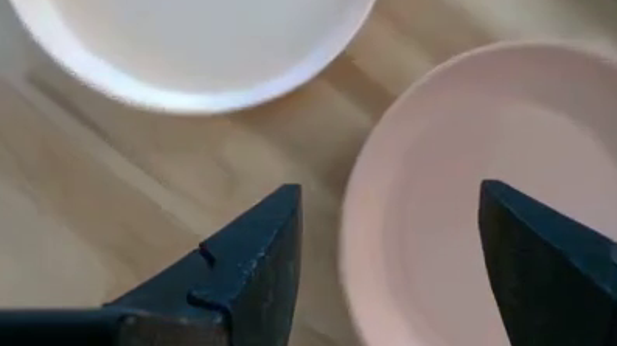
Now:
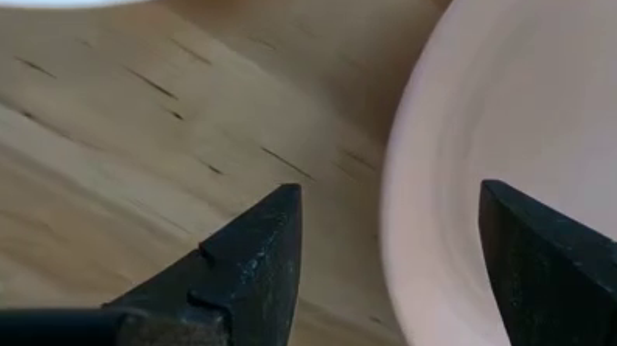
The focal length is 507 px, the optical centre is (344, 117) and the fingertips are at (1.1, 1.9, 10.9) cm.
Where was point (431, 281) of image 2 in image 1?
[384, 310]
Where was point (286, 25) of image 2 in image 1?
[299, 135]
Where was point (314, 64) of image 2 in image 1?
[311, 157]
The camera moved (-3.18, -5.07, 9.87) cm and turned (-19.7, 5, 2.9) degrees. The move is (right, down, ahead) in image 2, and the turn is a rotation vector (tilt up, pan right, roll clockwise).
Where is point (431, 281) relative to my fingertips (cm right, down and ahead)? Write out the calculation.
In image 1: (384, 310)
Lens distortion: small
Without the rotation = (384, 310) rotated by (19.7, -5, -2.9) degrees = (343, 126)
Disparity in y = 126 - 281 = -155 px
Pixels from centre = 126 - 117 = 9 px
Depth = (focal length · move down - pixels from centre · move ahead) / disparity = (507 · (-5.07) - 9 · 9.87) / (-155) = (-2570.49 - 88.83) / (-155) = -2659.32 / (-155) = 17.2 cm
Right of the camera = (x - centre x) · depth / focal length = (431 - 344) · 17.2 / 507 = 3.0 cm
Down from the camera = (y - centre y) · depth / focal length = (281 - 117) · 17.2 / 507 = 5.6 cm
Offset = (right, down, depth) - fingertips = (3.0, 5.6, 17.2) - (1.1, 1.9, 10.9) = (1.9, 3.7, 6.3) cm
Between the fingers? no
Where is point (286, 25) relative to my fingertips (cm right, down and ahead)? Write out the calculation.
In image 1: (299, 135)
Lens distortion: small
Without the rotation = (299, 135) rotated by (19.7, -5, -2.9) degrees = (247, -42)
Disparity in y = -42 - 25 = -67 px
Pixels from centre = -42 - 117 = -159 px
Depth = (focal length · move down - pixels from centre · move ahead) / disparity = (507 · (-5.07) - (-159) · 9.87) / (-67) = (-2570.49 - (-1569.33)) / (-67) = -1001.16 / (-67) = 14.9 cm
Right of the camera = (x - centre x) · depth / focal length = (286 - 344) · 14.9 / 507 = -1.7 cm
Down from the camera = (y - centre y) · depth / focal length = (25 - 117) · 14.9 / 507 = -2.7 cm
Offset = (right, down, depth) - fingertips = (-1.7, -2.7, 14.9) - (1.1, 1.9, 10.9) = (-2.8, -4.6, 4.0) cm
Between the fingers? no
